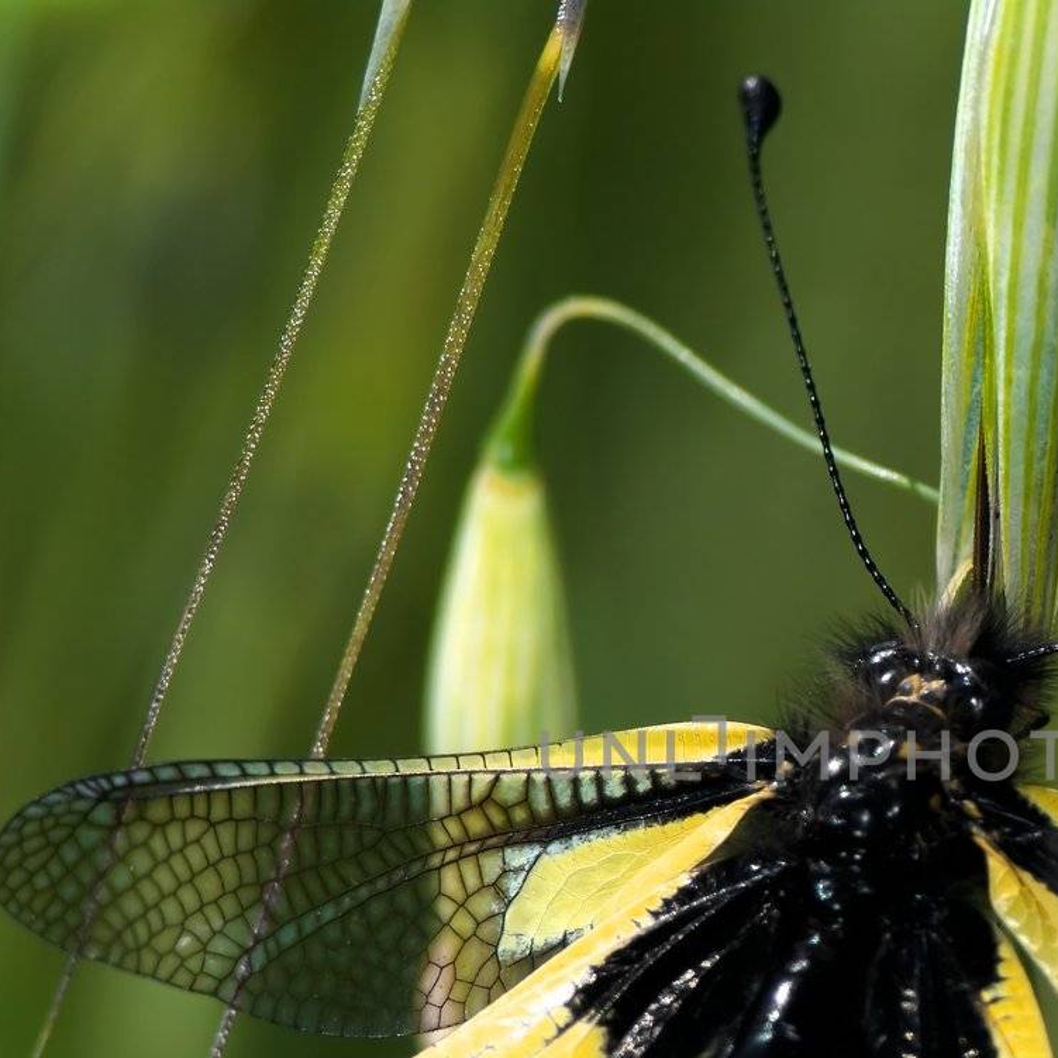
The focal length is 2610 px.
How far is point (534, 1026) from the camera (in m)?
0.07
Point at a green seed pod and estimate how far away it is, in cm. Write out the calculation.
Position in the image: (502, 603)
Edges: (493, 747), (524, 359)
Span in pixels = √((524 − 493)² + (747 − 359)²) = 389 px
Actual span ≈ 1.1 cm
Depth = focal length × actual span ÷ span in pixels = 2610 × 1.1 ÷ 389 = 7.4 cm
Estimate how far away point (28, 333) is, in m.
0.10
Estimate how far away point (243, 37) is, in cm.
9.4
